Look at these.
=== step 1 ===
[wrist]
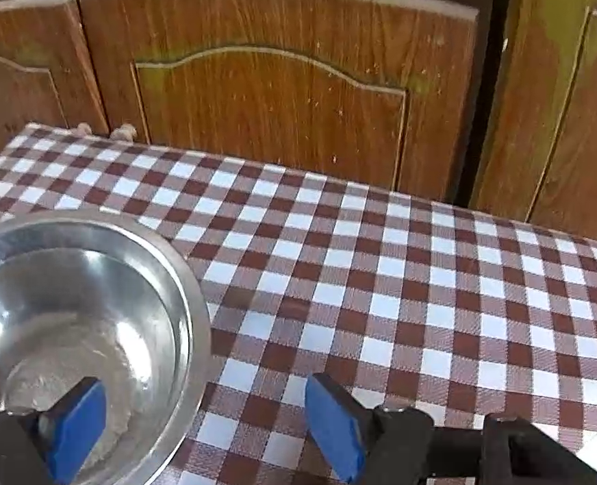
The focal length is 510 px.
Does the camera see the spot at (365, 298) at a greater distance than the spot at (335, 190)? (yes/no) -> no
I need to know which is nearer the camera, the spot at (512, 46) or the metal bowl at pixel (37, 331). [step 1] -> The metal bowl at pixel (37, 331), by the look of it.
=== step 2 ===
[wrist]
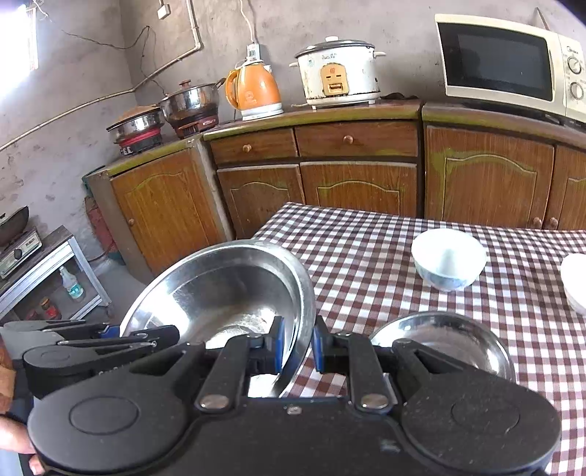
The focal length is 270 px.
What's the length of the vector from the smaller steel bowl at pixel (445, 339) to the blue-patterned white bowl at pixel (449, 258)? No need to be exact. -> Estimated: 17 cm.
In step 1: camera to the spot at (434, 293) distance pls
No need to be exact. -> Estimated at 28 cm.
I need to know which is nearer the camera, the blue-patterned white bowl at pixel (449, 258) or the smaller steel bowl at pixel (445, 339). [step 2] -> The smaller steel bowl, I think.
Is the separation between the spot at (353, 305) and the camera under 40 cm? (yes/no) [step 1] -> yes
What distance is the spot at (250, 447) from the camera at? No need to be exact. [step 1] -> That's 22 cm.
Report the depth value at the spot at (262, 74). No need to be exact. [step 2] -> 86 cm or so.
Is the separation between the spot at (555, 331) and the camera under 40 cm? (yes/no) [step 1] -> yes
